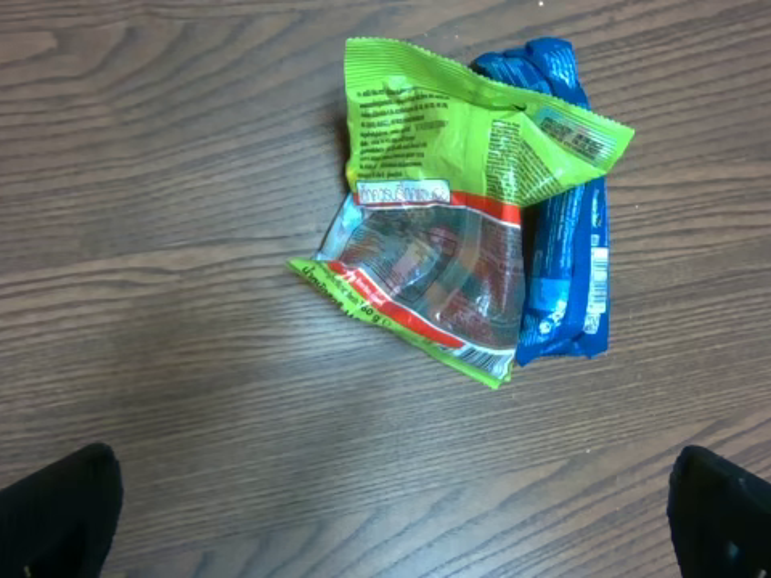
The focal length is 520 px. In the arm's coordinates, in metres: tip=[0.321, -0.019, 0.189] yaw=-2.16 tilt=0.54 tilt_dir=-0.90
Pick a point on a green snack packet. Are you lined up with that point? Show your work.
Green snack packet: at (469, 145)
Going straight down, the gripper lands at: (323, 370)
Offset right in the picture: about 0.063 m
Offset up in the picture: about 0.111 m
Picture right, in the arm's axes = (cos(yaw), sin(yaw)) = (cos(-2.16), sin(-2.16)) = (-0.556, -0.831)
Picture up, in the arm's axes = (-sin(yaw), cos(yaw)) = (0.831, -0.556)
Move = offset right * picture right + offset up * picture up = 0.063 * (-0.556, -0.831) + 0.111 * (0.831, -0.556) = (0.057, -0.114) m
New position = tip + move = (0.321, -0.019) + (0.057, -0.114) = (0.378, -0.133) m
Length of the move = sqrt(0.057^2 + (-0.114)^2) = 0.127 m
Lined up (within 0.02 m)? 0.127 >= 0.02, so no
